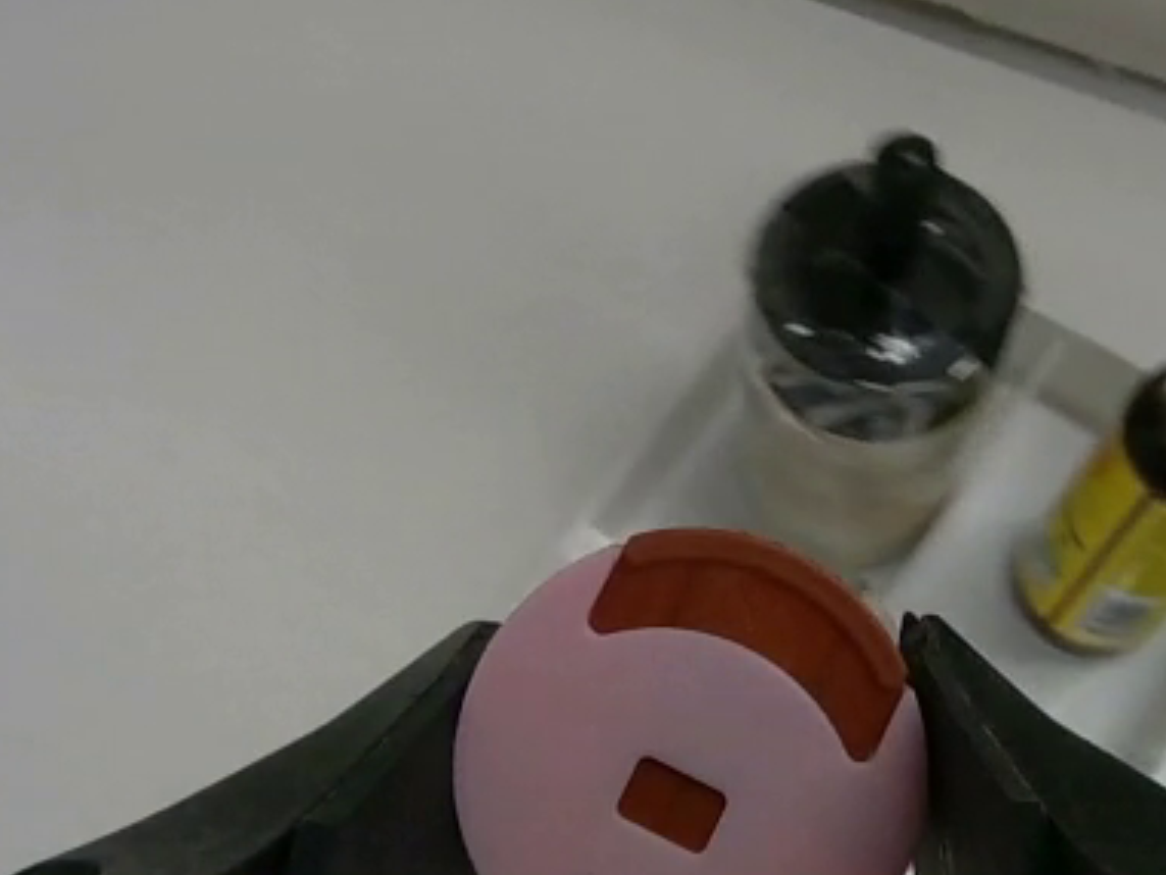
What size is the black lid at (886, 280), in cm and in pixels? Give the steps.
Physical size ≈ 5.8 cm
Endpoints: (776, 338), (1001, 221)
Apparent size = sqrt((1001 - 776)^2 + (338 - 221)^2) = 254 px
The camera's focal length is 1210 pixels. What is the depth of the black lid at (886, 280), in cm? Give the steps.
Distance from the camera = focal length * physical size / apparent size = 1210 * 5.8 / 254 = 27.6 cm
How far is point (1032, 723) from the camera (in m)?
0.105
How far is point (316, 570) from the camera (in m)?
0.351
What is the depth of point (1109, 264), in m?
0.396
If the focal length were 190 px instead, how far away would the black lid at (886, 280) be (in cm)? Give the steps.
Distance from the camera = focal length * physical size / apparent size = 190 * 5.8 / 254 = 4.3 cm
